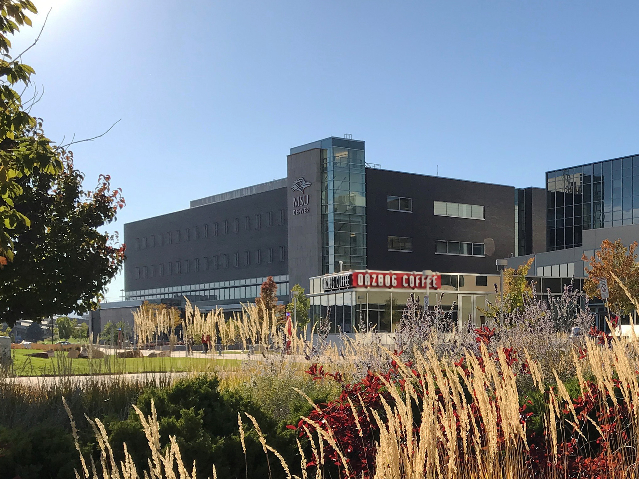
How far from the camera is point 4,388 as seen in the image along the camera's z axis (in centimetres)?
946

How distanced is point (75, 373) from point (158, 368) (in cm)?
183

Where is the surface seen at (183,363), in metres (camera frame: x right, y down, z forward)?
(-2.26, 2.07, 12.81)

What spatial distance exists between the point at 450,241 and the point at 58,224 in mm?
60131

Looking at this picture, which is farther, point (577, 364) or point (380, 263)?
point (380, 263)

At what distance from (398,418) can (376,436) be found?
204cm

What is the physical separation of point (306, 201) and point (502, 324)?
182ft

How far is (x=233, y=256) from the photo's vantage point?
79.8m

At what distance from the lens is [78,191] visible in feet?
43.0

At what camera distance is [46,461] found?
6059 mm

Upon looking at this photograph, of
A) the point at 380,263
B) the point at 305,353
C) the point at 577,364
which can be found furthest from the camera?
the point at 380,263

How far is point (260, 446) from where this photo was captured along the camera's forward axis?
21.4 feet

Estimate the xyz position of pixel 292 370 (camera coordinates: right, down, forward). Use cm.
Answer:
(-32, 151, 886)

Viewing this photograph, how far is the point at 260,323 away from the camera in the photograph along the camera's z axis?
562 inches

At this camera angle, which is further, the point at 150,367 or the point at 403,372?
the point at 150,367

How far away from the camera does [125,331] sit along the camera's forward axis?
43.5 feet

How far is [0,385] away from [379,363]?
4850 mm

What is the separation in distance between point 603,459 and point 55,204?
10.1 m

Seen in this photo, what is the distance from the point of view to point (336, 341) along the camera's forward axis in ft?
119

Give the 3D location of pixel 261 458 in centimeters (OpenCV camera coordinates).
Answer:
(-50, 189, 664)

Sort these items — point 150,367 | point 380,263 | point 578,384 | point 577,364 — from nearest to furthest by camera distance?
point 577,364 → point 578,384 → point 150,367 → point 380,263

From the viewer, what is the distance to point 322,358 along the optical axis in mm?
10194

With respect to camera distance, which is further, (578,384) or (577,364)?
(578,384)
